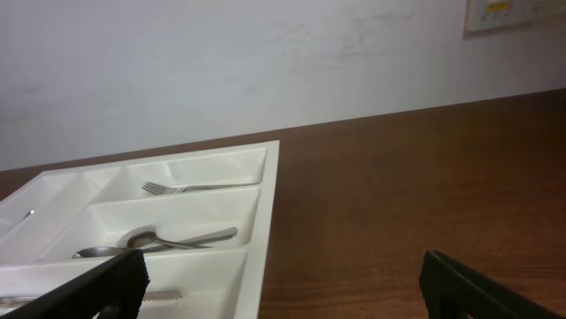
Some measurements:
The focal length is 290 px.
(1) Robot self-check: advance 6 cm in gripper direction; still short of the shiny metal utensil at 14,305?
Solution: Yes
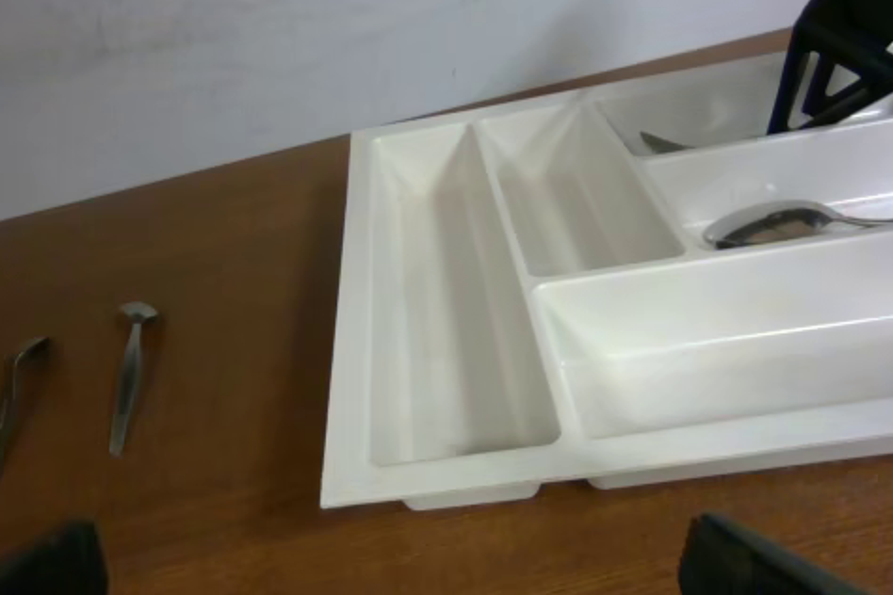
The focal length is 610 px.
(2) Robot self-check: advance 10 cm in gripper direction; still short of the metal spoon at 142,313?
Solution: Yes
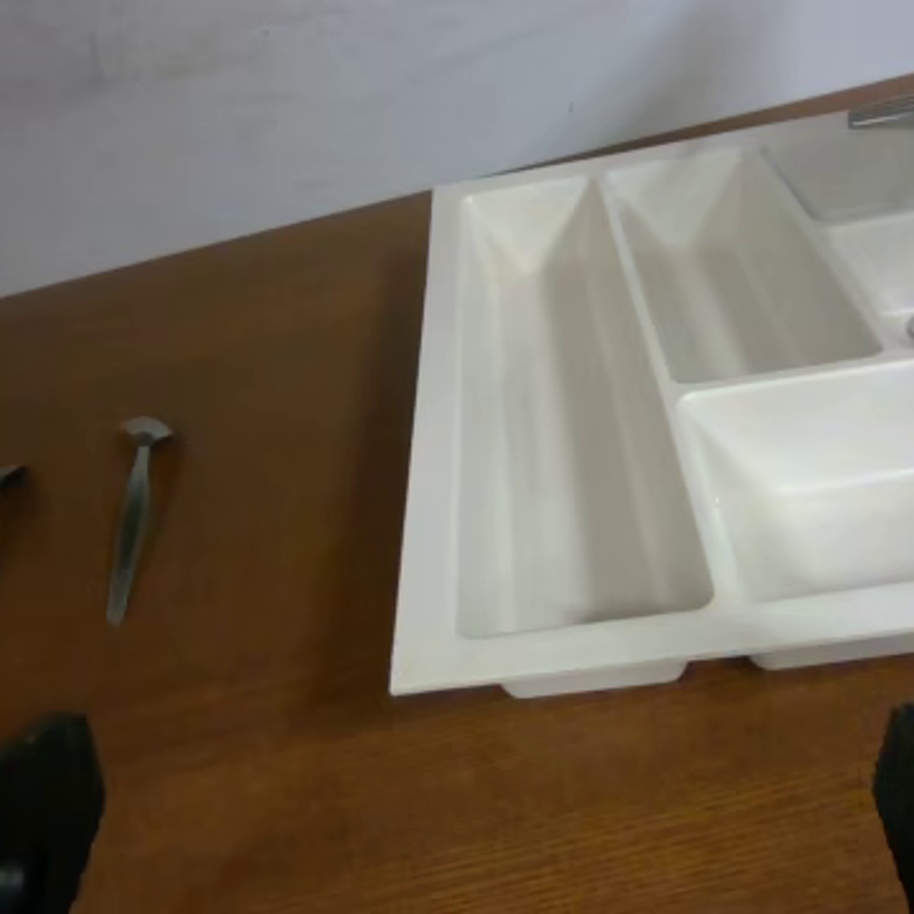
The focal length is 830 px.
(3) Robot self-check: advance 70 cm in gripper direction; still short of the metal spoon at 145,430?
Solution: No
